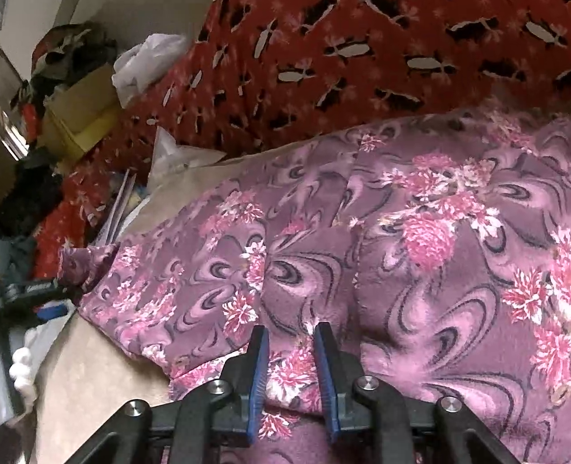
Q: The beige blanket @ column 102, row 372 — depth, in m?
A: 0.170 meters.
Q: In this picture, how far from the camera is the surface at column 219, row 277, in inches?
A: 6.5 inches.
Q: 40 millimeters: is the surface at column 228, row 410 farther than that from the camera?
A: Yes.
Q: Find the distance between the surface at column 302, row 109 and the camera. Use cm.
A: 34.0 centimeters.
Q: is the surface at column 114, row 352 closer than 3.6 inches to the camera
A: No.
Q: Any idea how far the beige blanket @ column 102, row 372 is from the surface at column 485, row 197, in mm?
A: 285 millimeters.
